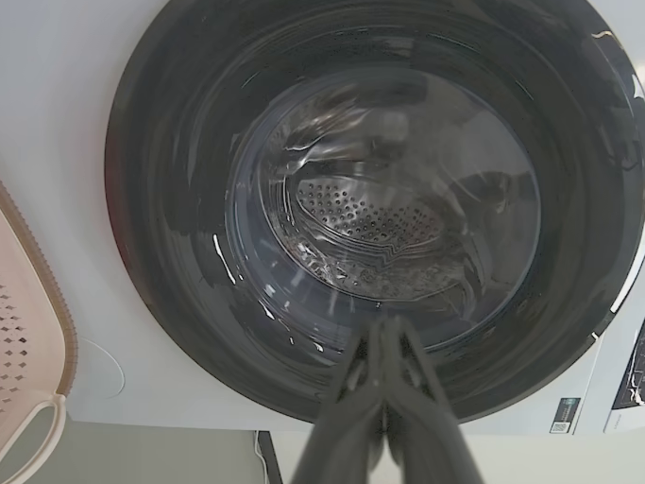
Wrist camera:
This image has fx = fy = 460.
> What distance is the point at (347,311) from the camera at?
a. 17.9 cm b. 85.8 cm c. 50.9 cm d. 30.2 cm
c.
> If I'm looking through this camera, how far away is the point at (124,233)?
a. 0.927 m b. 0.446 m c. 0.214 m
b.
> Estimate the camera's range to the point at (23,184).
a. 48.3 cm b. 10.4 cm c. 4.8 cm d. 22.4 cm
a.
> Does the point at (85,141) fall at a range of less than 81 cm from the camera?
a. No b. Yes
b.
